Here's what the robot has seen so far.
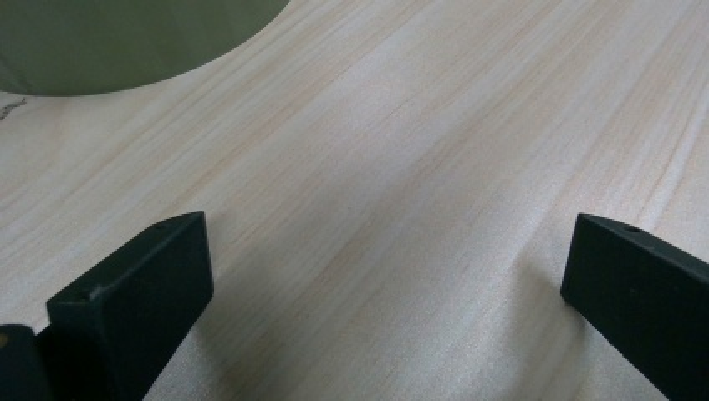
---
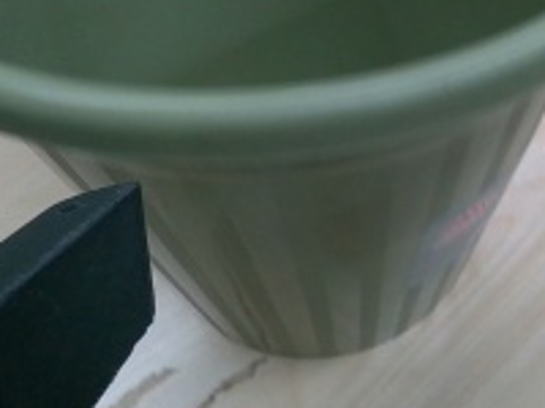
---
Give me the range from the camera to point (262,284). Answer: 19.1 centimeters
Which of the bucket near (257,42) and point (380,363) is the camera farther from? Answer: the bucket near (257,42)
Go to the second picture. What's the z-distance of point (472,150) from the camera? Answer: 13.9 centimeters
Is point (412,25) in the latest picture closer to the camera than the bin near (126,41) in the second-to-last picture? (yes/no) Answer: no
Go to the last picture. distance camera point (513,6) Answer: 22.6 centimeters
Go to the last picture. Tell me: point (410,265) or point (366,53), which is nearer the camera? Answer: point (410,265)
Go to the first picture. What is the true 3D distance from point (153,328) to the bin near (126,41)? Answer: 9.7 centimeters
